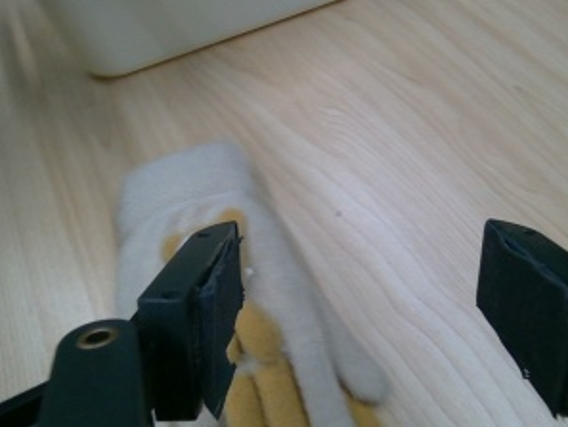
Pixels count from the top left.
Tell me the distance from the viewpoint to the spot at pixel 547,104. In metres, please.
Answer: The camera is 0.298 m from the spot at pixel 547,104.
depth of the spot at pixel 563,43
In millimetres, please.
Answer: About 336 mm from the camera.
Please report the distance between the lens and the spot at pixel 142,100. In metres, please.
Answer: Roughly 0.328 m from the viewpoint.
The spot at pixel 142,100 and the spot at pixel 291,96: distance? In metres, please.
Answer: 0.113 m
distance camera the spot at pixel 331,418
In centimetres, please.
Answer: 17.2 cm from the camera.
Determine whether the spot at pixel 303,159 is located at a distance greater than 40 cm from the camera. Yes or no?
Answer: No.
